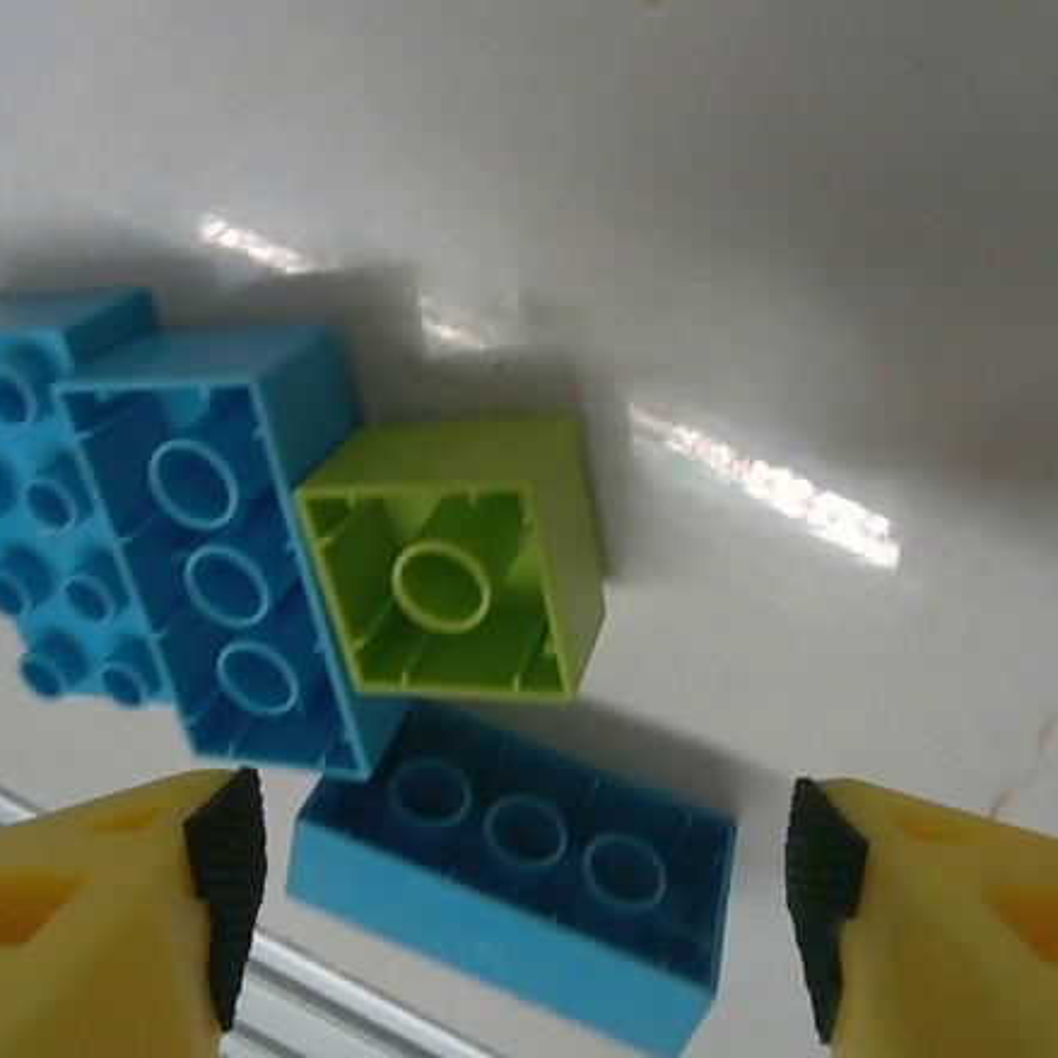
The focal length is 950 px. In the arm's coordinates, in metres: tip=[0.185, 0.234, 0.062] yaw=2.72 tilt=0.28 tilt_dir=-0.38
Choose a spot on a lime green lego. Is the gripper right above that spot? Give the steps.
Lime green lego: at (451, 533)
Spot straight below the gripper: (594, 634)
Error right in the picture: about -0.018 m
Error up in the picture: about 0.014 m
Picture right, in the arm's axes = (cos(yaw), sin(yaw)) = (cos(2.72), sin(2.72)) = (-0.912, 0.409)
Picture up, in the arm's axes = (-sin(yaw), cos(yaw)) = (-0.409, -0.912)
Move = error right * picture right + error up * picture up = -0.018 * (-0.912, 0.409) + 0.014 * (-0.409, -0.912) = (0.011, -0.020) m
Target = tip + move = (0.185, 0.234) + (0.011, -0.020) = (0.196, 0.214) m
Distance to move = sqrt(0.011^2 + (-0.020)^2) = 0.023 m
Lined up (within 0.02 m)? 0.023 >= 0.02, so no
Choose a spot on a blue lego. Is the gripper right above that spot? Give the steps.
Blue lego: at (562, 883)
Spot straight below the gripper: (594, 634)
Error right in the picture: about -0.003 m
Error up in the picture: about -0.043 m
Picture right, in the arm's axes = (cos(yaw), sin(yaw)) = (cos(2.72), sin(2.72)) = (-0.912, 0.409)
Picture up, in the arm's axes = (-sin(yaw), cos(yaw)) = (-0.409, -0.912)
Move = error right * picture right + error up * picture up = -0.003 * (-0.912, 0.409) + (-0.043) * (-0.409, -0.912) = (0.020, 0.038) m
Target = tip + move = (0.185, 0.234) + (0.020, 0.038) = (0.205, 0.272) m
Distance to move = sqrt(0.020^2 + 0.038^2) = 0.043 m
Lined up (within 0.02 m)? 0.043 >= 0.02, so no
